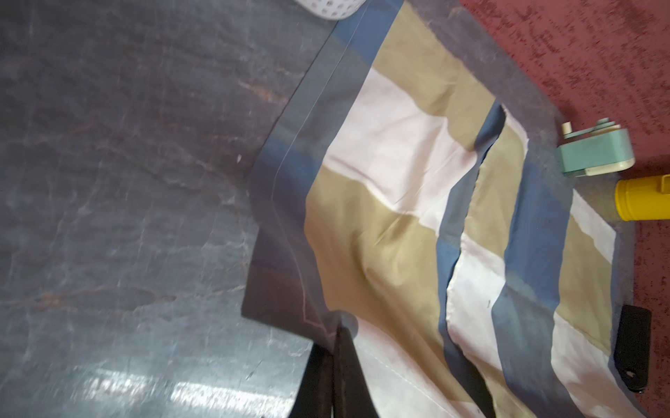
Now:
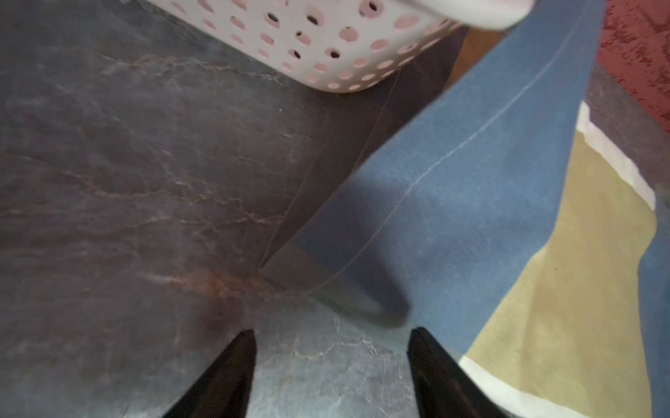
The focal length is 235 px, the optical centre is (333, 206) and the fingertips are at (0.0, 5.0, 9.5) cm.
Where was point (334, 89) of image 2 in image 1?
[329, 17]
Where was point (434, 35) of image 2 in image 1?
out of view
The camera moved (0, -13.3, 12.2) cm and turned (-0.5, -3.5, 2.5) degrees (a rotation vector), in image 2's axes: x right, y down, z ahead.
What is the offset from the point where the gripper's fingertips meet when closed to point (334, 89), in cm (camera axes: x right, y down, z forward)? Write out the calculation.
Match in image 1: (329, 17)
Lens distortion: small, but non-square pixels can throw off triangulation
Depth: about 12.0 cm
Right of the camera: about 0.1 cm
Down from the camera: about -5.6 cm
From the fingertips = (right, down, depth) - fingertips = (0.1, -5.6, 12.0) - (0.0, 5.0, 9.5) = (0.1, -10.6, 2.5) cm
If I closed now, would that point be between the fingertips? no
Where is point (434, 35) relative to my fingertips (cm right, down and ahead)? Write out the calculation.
Match in image 1: out of view, so can't triangulate
Depth: about 7.7 cm
Right of the camera: about 3.3 cm
Down from the camera: about -5.3 cm
From the fingertips = (right, down, depth) - fingertips = (3.3, -5.3, 7.7) - (0.0, 5.0, 9.5) = (3.3, -10.3, -1.8) cm
If I closed now, would that point be between the fingertips? no
